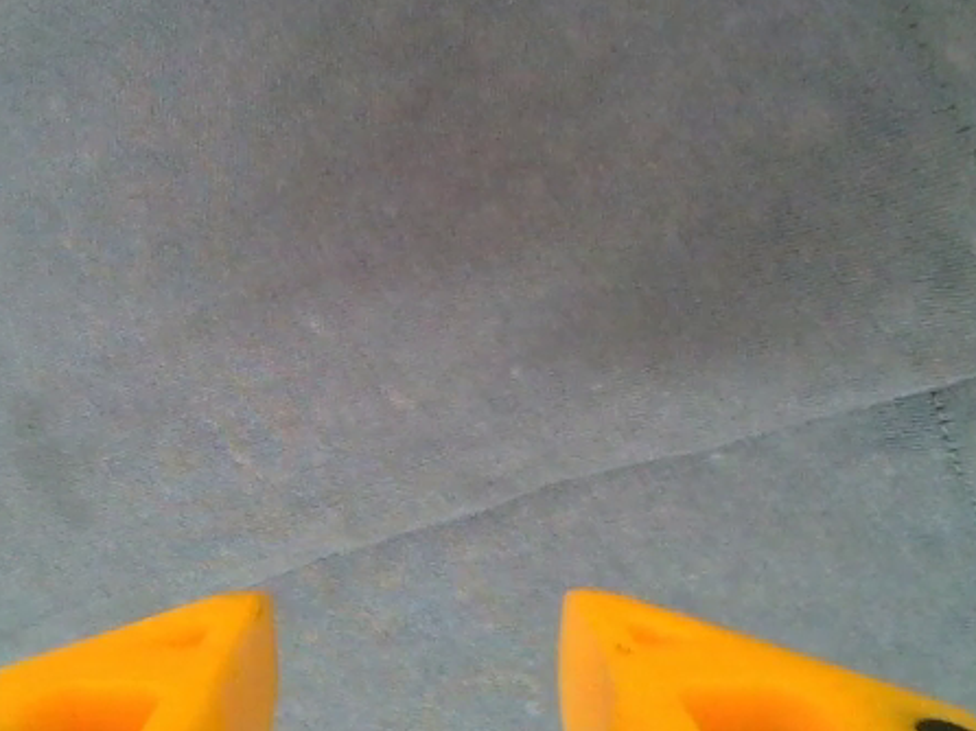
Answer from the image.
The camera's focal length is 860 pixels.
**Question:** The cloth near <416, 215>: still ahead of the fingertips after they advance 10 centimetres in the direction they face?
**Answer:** No

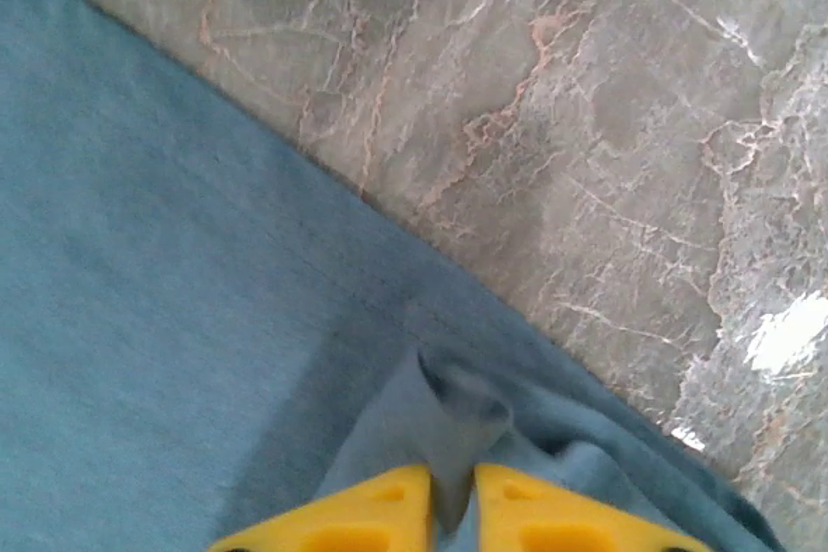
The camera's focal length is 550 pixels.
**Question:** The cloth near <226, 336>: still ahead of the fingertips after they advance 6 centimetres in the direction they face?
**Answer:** No

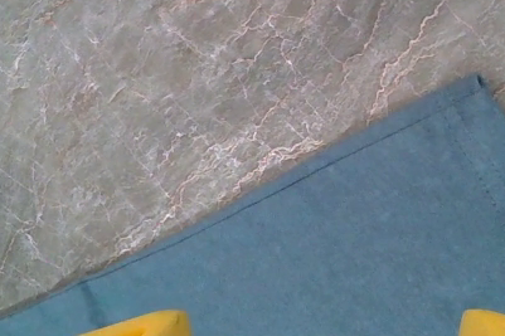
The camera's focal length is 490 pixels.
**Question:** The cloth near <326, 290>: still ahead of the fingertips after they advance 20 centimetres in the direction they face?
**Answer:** No

